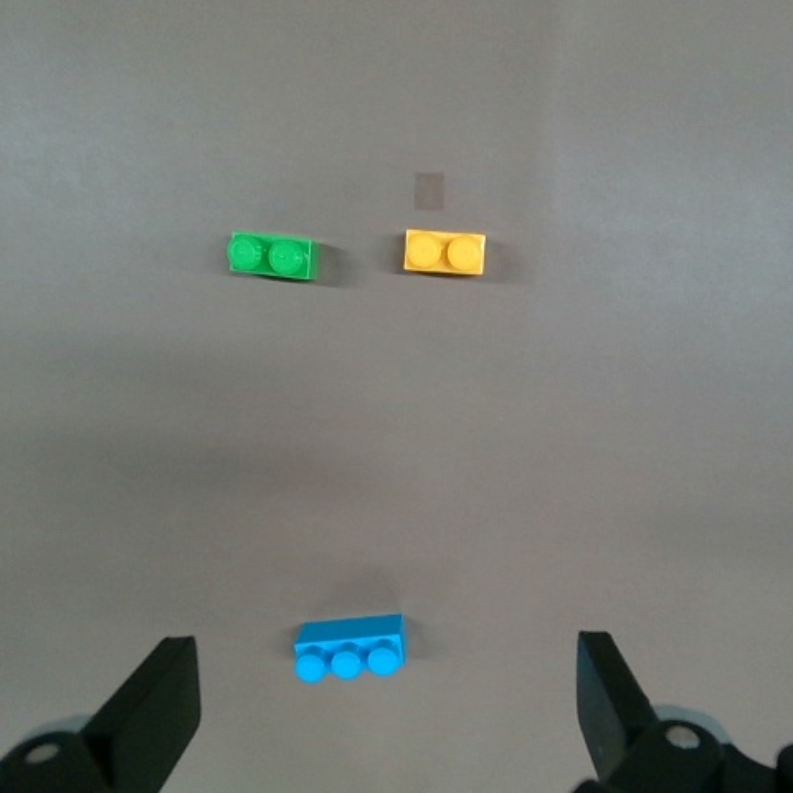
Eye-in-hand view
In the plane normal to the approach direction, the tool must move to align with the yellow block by 10 mm right and 149 mm up.
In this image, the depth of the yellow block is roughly 489 mm.
